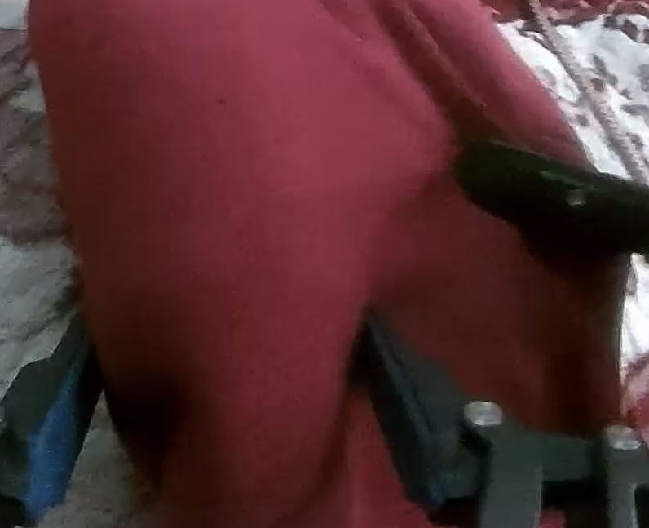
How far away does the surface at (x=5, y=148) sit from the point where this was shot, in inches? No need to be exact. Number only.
6

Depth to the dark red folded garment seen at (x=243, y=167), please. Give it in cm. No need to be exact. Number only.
10

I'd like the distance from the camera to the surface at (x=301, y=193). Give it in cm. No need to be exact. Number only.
10

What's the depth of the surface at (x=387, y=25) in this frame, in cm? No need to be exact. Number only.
15

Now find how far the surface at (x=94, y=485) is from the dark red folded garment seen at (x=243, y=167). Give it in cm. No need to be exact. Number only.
10

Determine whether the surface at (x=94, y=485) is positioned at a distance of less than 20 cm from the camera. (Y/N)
Y

